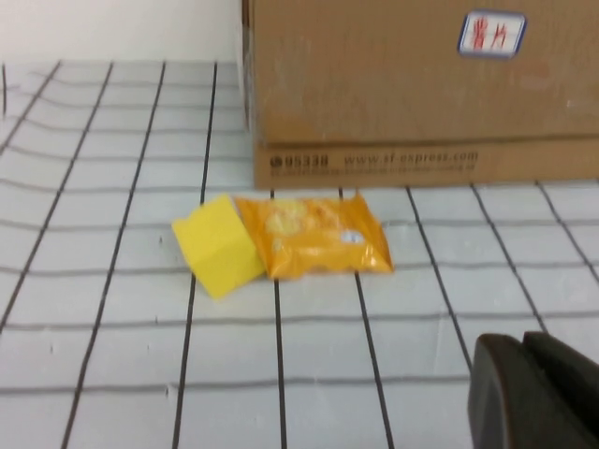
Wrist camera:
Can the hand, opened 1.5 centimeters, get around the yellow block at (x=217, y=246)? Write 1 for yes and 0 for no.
0
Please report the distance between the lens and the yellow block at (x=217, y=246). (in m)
approx. 0.306 meters
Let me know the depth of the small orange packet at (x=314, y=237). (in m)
approx. 0.328 meters
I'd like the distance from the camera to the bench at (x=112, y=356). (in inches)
approx. 11.5 inches
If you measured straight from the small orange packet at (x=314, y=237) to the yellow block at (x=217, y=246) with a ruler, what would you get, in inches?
approx. 2.3 inches
